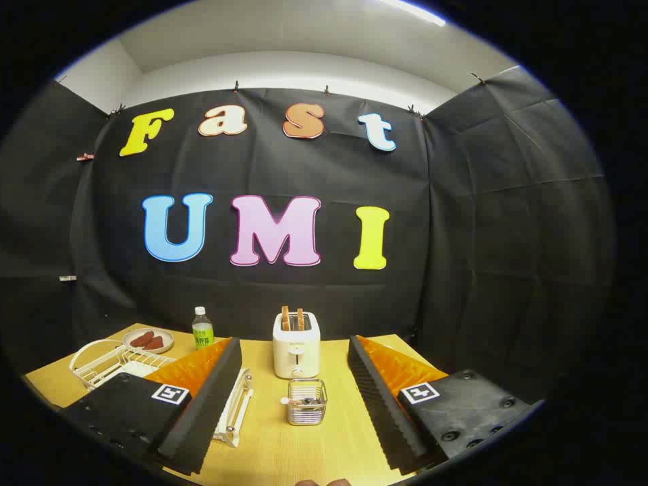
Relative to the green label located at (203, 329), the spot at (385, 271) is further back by 445 mm.
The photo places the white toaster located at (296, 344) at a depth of 460 mm.
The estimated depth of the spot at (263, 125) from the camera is 808 mm.
